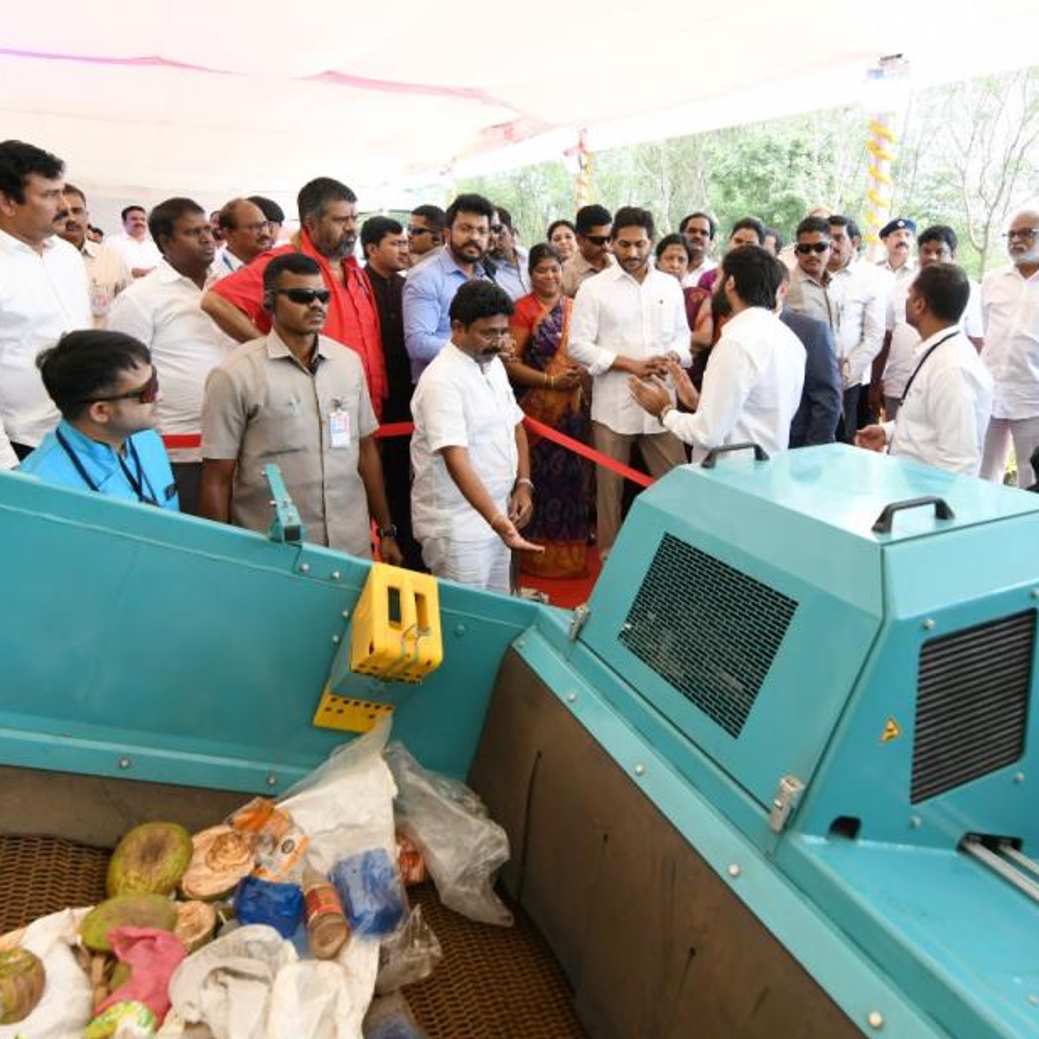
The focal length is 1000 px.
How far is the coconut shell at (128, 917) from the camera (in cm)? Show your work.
Endpoints: (79, 934), (177, 904)
Real size ~ 15.8 cm
Apparent size = sqrt((177 - 79)**2 + (934 - 904)**2) = 102 px
Distance = focal length * real size / apparent size = 1000 * 15.8 / 102 = 154.9 cm
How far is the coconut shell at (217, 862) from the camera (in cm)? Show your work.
Endpoints: (187, 862), (254, 862)
Real size ~ 11.3 cm
Apparent size = 254 - 187 = 67 px
Distance = focal length * real size / apparent size = 1000 * 11.3 / 67 = 168.7 cm
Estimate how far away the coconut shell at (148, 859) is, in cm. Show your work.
Endpoints: (109, 859), (190, 859)
Real size ~ 13.6 cm
Apparent size = 190 - 109 = 81 px
Distance = focal length * real size / apparent size = 1000 * 13.6 / 81 = 167.9 cm
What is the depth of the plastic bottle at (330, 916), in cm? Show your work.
Endpoints: (315, 872), (319, 959)
Real size ~ 13.4 cm
Apparent size = sqrt((319 - 315)**2 + (959 - 872)**2) = 87 px
Distance = focal length * real size / apparent size = 1000 * 13.4 / 87 = 154.0 cm
